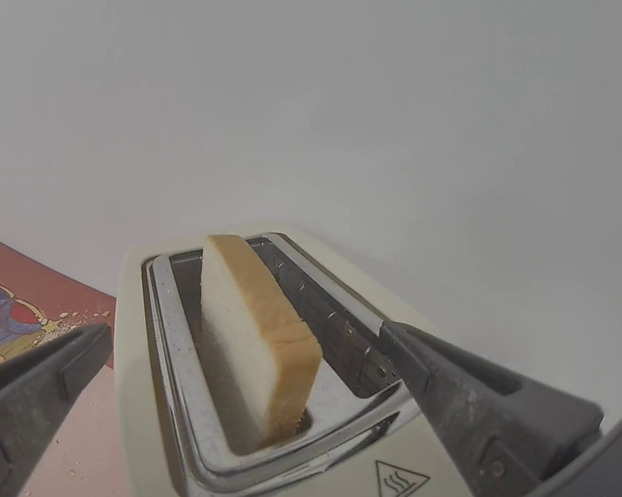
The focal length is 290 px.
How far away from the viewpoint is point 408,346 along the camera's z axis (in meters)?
0.10

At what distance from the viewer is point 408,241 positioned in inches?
8.77

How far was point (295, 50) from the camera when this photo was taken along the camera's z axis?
0.577ft

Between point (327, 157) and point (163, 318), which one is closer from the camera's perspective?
point (163, 318)

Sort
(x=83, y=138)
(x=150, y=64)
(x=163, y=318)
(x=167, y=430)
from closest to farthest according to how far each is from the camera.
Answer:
1. (x=167, y=430)
2. (x=163, y=318)
3. (x=150, y=64)
4. (x=83, y=138)

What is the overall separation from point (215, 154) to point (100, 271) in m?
0.27

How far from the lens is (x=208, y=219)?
25.4 cm

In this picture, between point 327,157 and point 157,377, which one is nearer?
point 157,377

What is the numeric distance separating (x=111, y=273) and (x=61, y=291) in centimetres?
11.9

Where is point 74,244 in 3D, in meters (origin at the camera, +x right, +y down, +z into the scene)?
(-0.339, 0.011, 0.334)

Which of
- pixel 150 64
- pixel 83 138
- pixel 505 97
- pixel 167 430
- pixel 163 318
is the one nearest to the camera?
pixel 167 430

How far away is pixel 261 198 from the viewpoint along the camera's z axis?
23.3 centimetres

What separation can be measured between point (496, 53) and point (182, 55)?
0.795ft

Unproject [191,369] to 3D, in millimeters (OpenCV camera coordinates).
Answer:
(-43, 48, 103)

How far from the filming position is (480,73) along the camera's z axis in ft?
0.52

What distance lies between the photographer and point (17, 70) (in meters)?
0.23

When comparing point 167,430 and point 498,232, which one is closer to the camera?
point 167,430

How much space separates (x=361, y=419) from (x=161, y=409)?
66 millimetres

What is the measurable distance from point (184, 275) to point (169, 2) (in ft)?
0.76

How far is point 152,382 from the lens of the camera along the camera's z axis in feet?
0.31

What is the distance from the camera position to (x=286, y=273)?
18.4 cm

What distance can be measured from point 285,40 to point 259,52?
2.2 cm

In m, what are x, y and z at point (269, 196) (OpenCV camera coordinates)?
(-0.033, -0.042, 0.230)
